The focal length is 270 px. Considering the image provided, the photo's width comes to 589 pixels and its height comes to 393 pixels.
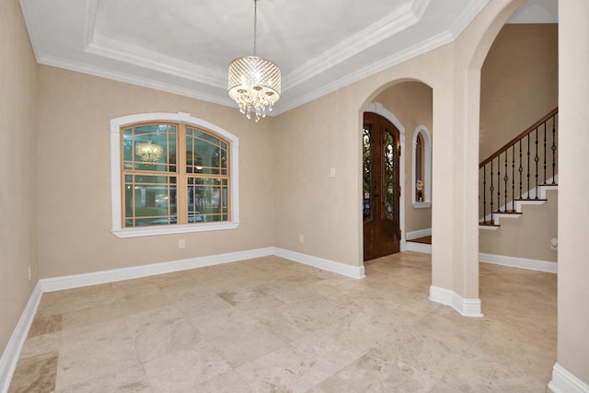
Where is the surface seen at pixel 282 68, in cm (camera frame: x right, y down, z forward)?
(-17, -179, 371)

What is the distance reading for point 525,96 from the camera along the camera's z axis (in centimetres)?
434

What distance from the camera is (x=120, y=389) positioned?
1479 millimetres

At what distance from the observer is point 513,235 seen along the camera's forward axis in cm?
399

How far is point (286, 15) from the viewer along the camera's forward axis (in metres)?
2.63

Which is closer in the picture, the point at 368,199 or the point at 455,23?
the point at 455,23

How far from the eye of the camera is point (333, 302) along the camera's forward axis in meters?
2.70

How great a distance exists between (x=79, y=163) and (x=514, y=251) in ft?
20.0

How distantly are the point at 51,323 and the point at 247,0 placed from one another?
10.9 ft

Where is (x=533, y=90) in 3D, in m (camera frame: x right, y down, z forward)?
(3.84, -1.70, 4.26)

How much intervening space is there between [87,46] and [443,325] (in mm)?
4448

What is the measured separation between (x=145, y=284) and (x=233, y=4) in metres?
3.25

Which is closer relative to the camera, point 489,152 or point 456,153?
point 456,153

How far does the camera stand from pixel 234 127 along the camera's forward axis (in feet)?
14.8

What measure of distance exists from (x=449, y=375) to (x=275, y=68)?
2.83 m

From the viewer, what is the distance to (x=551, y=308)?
8.09 ft

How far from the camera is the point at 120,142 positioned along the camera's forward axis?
356 centimetres

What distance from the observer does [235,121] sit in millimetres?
4535

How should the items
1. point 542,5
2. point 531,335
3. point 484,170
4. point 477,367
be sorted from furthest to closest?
point 484,170, point 542,5, point 531,335, point 477,367

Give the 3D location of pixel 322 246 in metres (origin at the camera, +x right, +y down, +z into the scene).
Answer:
(0.43, 0.75, 4.03)

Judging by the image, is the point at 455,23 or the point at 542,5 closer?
the point at 455,23

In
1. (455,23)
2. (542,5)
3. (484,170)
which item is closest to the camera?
(455,23)

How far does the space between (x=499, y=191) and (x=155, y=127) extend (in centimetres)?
563
